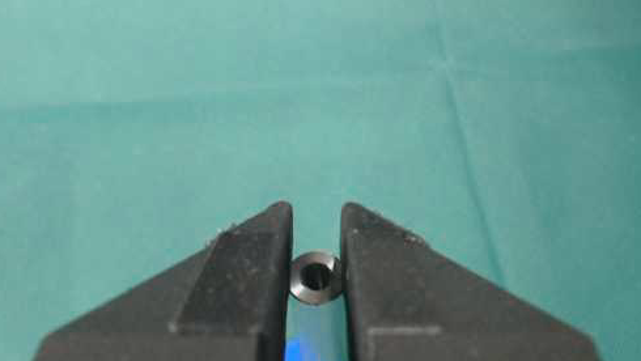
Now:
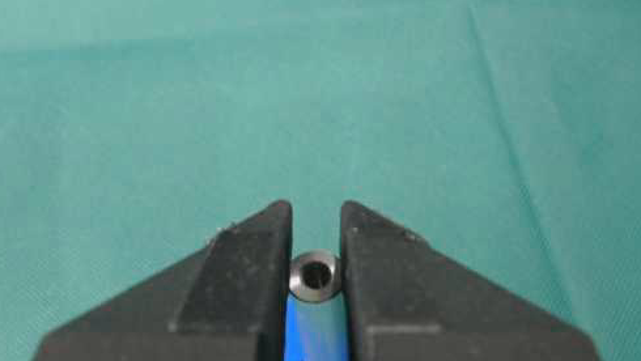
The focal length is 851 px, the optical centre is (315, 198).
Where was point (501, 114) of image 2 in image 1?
[473, 179]
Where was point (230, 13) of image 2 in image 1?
[231, 77]
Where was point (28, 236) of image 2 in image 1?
[43, 279]
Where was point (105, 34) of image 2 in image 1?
[116, 93]
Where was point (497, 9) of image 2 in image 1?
[473, 81]
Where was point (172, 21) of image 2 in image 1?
[177, 83]
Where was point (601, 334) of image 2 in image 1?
out of view
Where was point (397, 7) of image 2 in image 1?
[382, 76]
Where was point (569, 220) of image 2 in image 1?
[531, 278]
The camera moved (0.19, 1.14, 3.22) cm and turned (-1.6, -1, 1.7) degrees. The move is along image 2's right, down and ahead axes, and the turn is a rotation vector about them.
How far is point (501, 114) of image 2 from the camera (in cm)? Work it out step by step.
In image 1: (473, 179)
Lens distortion: small
Corrected for the turn = (473, 179) rotated by (1.6, 1, -1.7) degrees = (488, 150)
Parallax in y = 150 - 114 = 36 px
Pixels from centre = 150 - 198 = -48 px
Depth = (focal length * move down - pixels from centre * move ahead) / parallax = (851 * 1.14 - (-48) * 3.22) / 36 = (970.14 - (-154.56)) / 36 = 1124.7 / 36 = 31.2 cm
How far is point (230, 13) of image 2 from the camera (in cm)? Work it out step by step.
In image 1: (231, 77)
Lens distortion: small
Corrected for the turn = (231, 77) rotated by (1.6, 1, -1.7) degrees = (242, 55)
Parallax in y = 55 - 13 = 42 px
Pixels from centre = 55 - 198 = -143 px
Depth = (focal length * move down - pixels from centre * move ahead) / parallax = (851 * 1.14 - (-143) * 3.22) / 42 = (970.14 - (-460.46)) / 42 = 1430.6 / 42 = 34.1 cm
